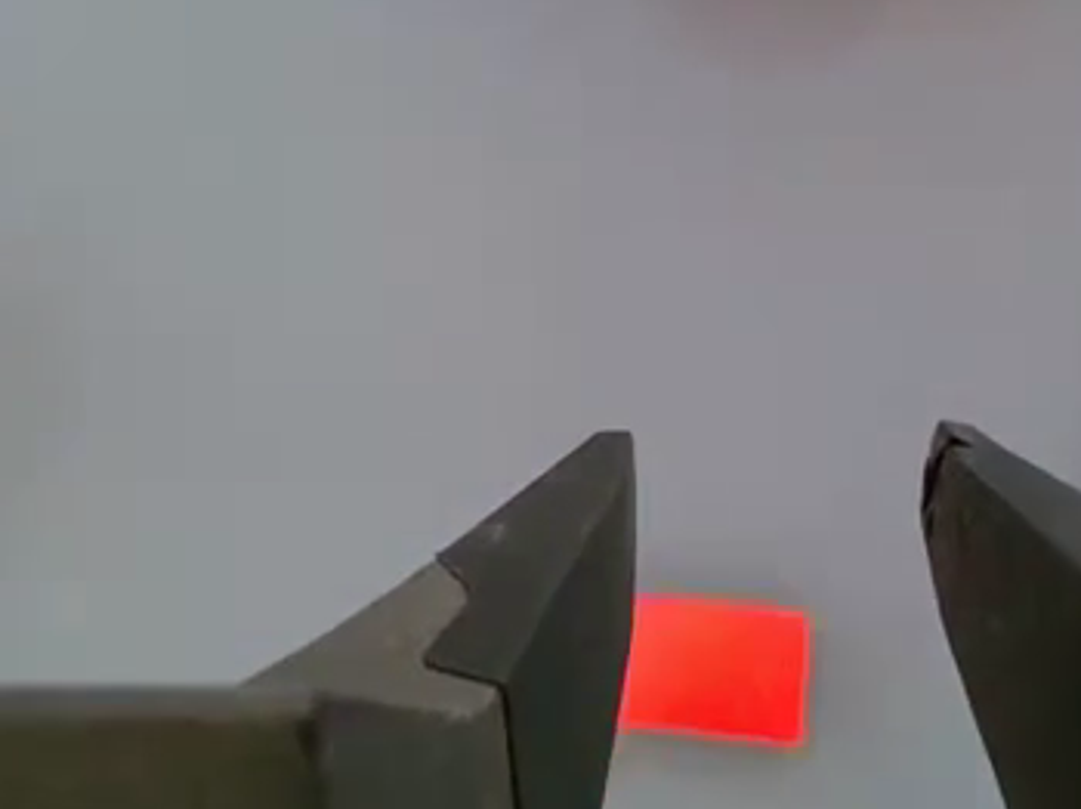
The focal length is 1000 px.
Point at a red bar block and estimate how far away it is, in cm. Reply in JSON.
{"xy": [718, 665], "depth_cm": 25.1}
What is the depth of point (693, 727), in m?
0.247
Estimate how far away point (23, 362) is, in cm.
29.5
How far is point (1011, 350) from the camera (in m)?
0.298
